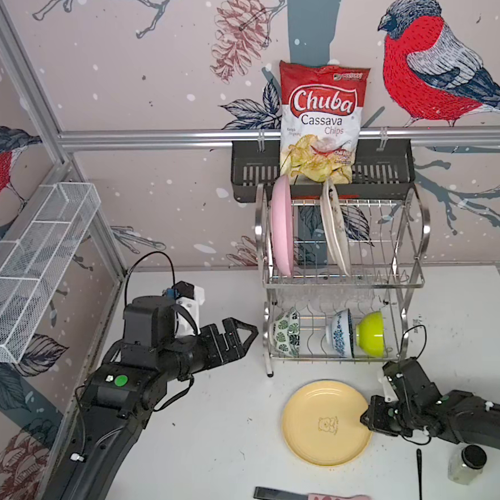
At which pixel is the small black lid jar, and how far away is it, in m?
(457, 471), 0.796 m
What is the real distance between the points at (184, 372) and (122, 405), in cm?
13.4
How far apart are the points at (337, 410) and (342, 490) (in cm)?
16.9
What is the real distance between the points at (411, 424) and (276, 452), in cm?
29.7
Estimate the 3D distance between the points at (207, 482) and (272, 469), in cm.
13.9
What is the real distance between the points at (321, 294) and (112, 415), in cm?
66.1
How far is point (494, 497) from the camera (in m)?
0.824
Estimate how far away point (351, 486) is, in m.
0.840
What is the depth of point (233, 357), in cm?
64.1
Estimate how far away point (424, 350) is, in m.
0.843
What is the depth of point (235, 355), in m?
0.635
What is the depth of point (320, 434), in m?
0.905
